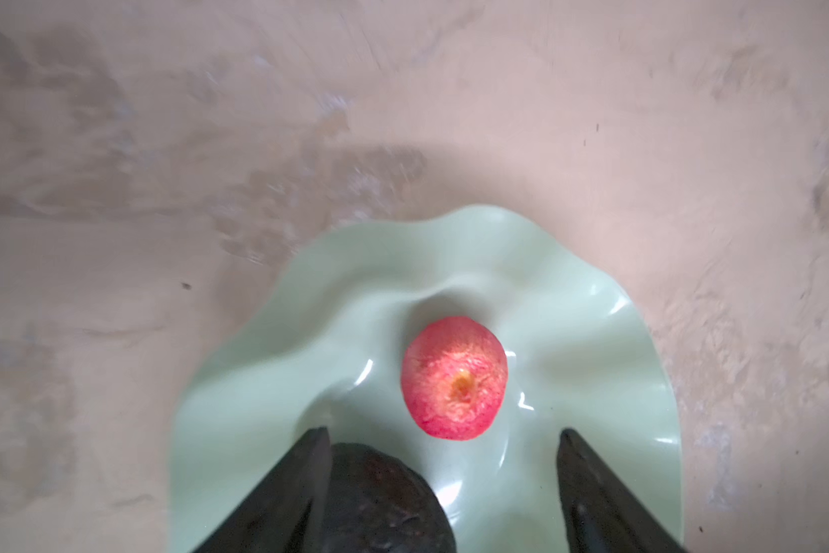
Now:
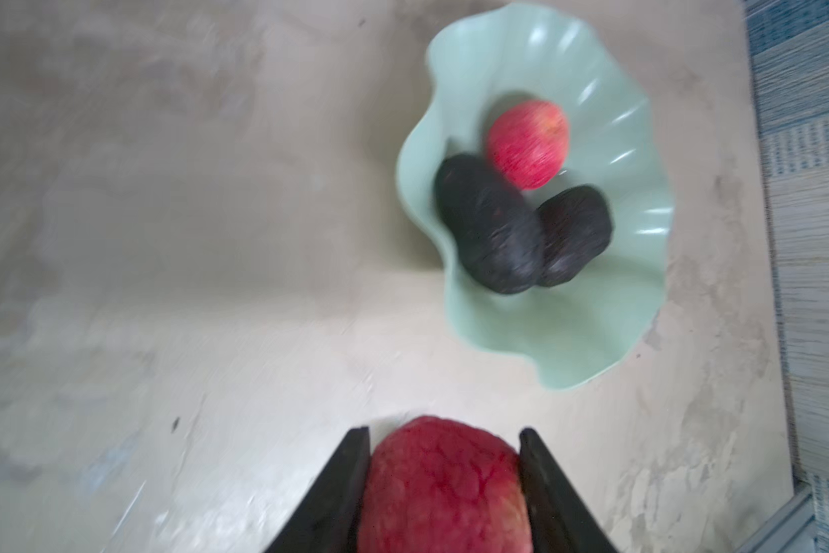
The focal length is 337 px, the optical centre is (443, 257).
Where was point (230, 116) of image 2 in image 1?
[52, 487]
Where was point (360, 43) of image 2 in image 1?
[190, 313]
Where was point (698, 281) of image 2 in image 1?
[799, 373]
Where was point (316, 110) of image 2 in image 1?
[150, 427]
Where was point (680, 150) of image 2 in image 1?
[733, 182]
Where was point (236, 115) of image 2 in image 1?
[58, 483]
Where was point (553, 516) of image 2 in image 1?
on the gripper
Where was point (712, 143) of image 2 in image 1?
[797, 138]
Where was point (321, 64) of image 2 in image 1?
[145, 368]
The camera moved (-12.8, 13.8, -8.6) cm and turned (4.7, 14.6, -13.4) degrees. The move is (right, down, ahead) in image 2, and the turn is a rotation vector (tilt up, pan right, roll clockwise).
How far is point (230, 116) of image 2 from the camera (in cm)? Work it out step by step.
Match in image 1: (52, 487)
Lens distortion: small, but non-square pixels can throw off triangulation
Depth by eye ≈ 18.7 cm
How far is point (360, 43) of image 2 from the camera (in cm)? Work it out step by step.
Match in image 1: (190, 313)
Lens distortion: small, but non-square pixels can throw off triangulation
Depth by eye ≈ 22.7 cm
